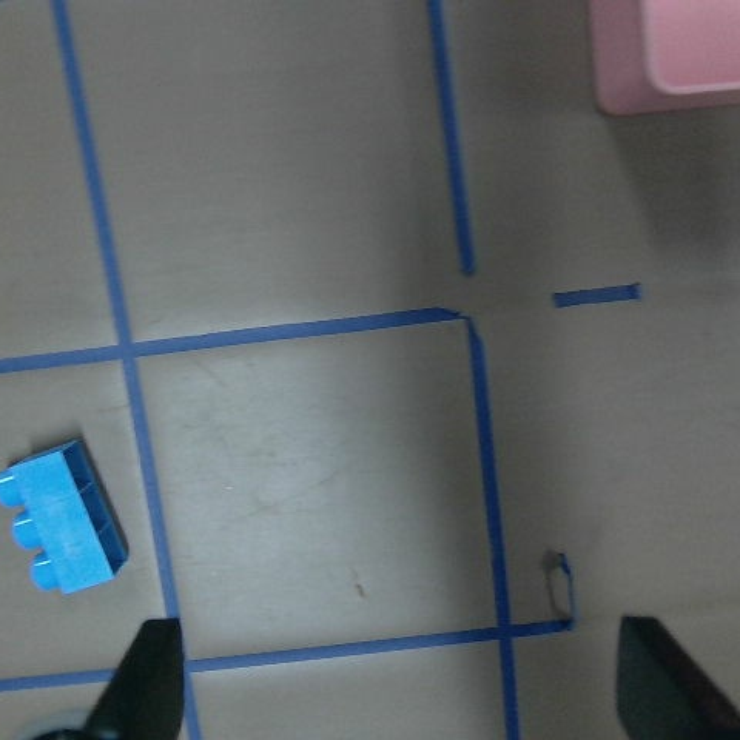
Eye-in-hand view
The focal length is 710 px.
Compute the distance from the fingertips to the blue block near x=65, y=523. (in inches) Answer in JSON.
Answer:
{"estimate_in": 15.0}
